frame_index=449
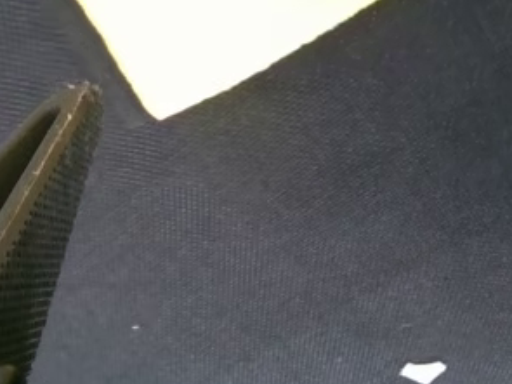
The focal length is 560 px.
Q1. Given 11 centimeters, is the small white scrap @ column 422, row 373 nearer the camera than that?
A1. nope

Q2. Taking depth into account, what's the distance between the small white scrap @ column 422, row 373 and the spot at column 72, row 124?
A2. around 15.6 centimeters

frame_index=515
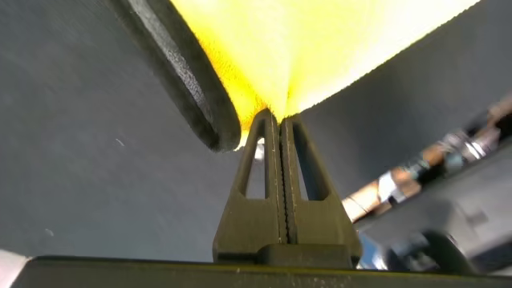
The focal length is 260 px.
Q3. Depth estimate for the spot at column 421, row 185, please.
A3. around 28.5 centimeters

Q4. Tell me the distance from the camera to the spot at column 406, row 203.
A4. around 29.9 centimeters

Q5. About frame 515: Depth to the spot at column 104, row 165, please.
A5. around 20.1 centimeters

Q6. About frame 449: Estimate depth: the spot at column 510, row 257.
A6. around 17.8 centimeters

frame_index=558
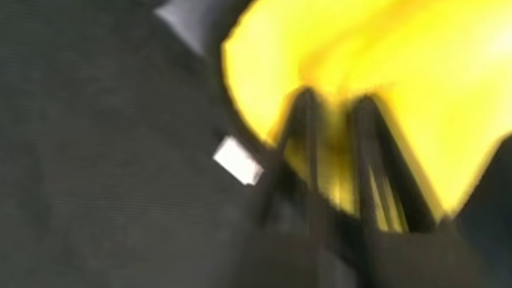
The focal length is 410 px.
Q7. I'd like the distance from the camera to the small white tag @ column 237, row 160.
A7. around 20.9 centimeters

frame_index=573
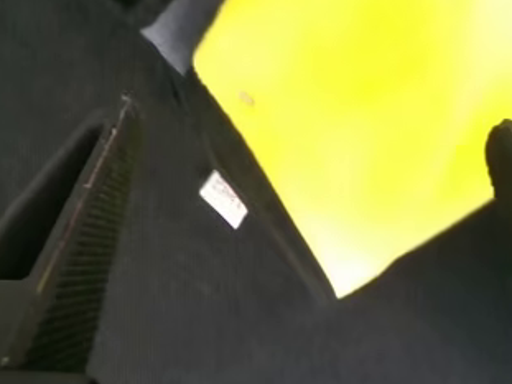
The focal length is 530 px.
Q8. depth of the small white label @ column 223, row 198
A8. around 23.7 centimeters

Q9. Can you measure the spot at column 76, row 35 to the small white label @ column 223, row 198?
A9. around 9.2 centimeters

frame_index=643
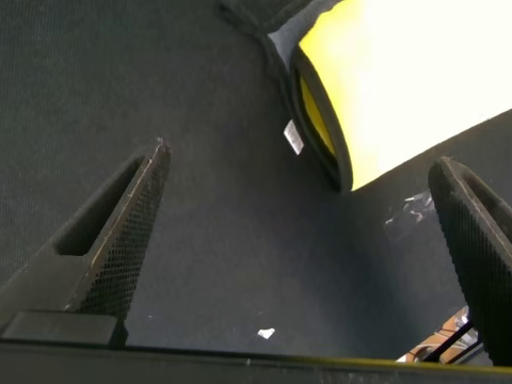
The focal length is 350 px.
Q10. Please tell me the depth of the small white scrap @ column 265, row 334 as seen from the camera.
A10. around 31.8 centimeters

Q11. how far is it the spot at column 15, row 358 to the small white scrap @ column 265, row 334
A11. around 28.8 centimeters

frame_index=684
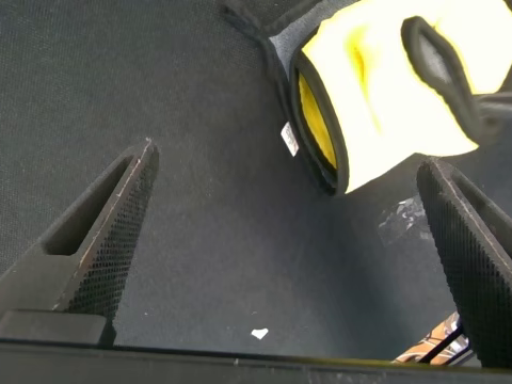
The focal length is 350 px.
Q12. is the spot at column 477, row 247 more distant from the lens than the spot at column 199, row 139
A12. nope

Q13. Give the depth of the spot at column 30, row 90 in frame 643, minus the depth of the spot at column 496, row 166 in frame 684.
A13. -11.1 centimeters

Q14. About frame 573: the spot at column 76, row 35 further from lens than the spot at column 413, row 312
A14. nope

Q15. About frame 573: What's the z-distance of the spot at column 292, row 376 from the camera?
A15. around 26.5 centimeters

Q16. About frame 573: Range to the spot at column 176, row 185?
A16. around 23.6 centimeters

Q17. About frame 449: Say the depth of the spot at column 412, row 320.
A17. around 19.2 centimeters

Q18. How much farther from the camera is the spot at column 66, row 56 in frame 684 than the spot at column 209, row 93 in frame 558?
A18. 3.3 centimeters

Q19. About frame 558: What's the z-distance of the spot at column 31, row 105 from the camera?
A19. around 20.4 centimeters

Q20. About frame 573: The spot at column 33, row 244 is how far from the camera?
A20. around 9.1 centimeters

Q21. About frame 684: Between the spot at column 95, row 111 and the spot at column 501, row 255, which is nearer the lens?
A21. the spot at column 501, row 255

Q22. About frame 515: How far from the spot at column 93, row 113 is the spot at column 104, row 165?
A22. around 4.6 centimeters

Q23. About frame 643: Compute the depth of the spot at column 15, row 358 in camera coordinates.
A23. around 5.4 centimeters

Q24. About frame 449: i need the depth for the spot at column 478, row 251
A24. around 17.8 centimeters

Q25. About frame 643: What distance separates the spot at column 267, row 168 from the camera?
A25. around 28.0 centimeters

